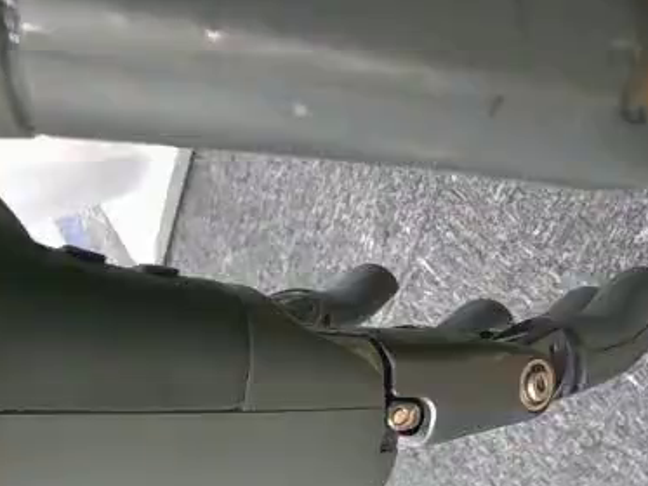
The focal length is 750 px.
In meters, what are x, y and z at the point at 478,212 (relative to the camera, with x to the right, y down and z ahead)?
(0.157, -0.031, 0.748)

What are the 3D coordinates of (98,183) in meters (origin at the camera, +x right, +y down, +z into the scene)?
(-0.354, -0.098, 1.295)

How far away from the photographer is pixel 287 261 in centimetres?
104.2

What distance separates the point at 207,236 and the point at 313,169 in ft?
0.997

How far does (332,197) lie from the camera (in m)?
0.947

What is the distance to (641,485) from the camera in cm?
61.7

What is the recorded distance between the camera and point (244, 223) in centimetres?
112.3

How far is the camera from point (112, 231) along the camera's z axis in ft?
4.923

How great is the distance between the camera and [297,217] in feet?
3.321

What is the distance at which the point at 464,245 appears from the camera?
768 mm

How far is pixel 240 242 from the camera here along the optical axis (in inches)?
44.84

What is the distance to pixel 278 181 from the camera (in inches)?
40.95

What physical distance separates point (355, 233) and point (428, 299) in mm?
141

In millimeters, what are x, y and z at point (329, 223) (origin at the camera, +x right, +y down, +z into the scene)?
(10, -25, 956)
